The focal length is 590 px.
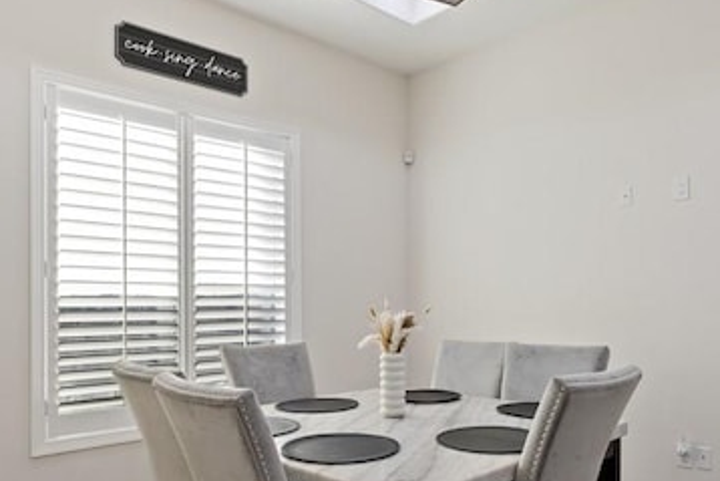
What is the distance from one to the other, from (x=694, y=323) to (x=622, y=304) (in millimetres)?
384

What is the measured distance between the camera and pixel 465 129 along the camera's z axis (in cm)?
415

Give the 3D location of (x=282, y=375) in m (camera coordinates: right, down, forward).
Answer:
(-0.36, 0.64, 2.74)

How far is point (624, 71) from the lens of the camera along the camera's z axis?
332cm

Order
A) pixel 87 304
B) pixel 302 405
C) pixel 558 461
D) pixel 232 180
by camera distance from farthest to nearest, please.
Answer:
1. pixel 232 180
2. pixel 87 304
3. pixel 302 405
4. pixel 558 461

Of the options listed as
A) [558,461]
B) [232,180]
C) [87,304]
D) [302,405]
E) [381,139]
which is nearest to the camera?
[558,461]

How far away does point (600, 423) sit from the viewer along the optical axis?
5.06 ft

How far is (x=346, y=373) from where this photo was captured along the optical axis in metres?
3.94

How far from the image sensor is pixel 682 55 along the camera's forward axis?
3.10 metres

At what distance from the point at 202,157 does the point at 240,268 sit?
25.6 inches

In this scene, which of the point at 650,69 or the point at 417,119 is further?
the point at 417,119

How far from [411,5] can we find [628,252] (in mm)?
1934

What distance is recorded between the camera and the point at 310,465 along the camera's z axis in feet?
5.02

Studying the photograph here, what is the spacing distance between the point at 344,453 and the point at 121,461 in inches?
70.7

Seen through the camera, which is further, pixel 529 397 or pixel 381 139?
pixel 381 139

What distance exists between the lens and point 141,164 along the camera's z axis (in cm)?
314

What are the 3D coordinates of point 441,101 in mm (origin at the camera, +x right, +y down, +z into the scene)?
(587, -969, 4334)

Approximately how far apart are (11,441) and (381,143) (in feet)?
9.53

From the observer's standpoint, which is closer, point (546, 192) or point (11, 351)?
point (11, 351)

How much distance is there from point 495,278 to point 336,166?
1.30m

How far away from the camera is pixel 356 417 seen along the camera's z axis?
2.14m

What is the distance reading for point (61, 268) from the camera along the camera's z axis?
282cm

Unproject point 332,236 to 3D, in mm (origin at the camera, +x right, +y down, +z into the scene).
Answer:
(-176, -13, 3981)
